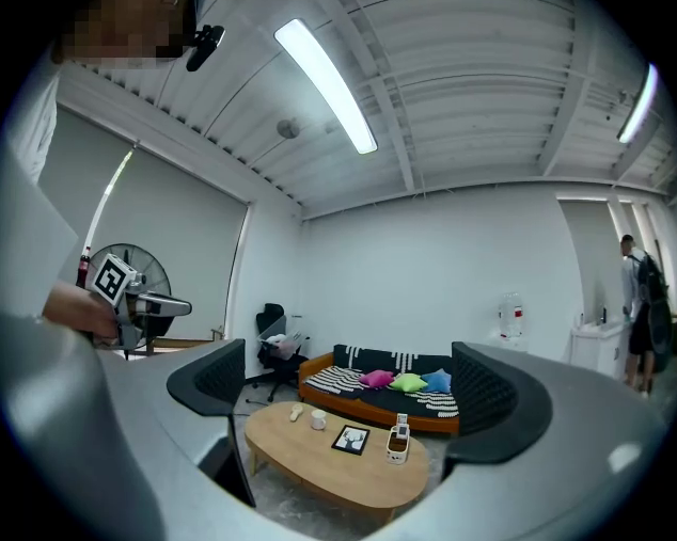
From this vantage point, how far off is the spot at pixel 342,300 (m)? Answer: 2.29
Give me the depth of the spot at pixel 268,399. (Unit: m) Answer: 1.52
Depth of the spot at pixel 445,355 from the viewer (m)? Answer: 1.46
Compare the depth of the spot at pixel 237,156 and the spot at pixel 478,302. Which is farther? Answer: spot at pixel 237,156
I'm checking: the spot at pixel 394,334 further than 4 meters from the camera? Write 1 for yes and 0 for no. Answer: 0
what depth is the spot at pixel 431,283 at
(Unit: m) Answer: 1.76
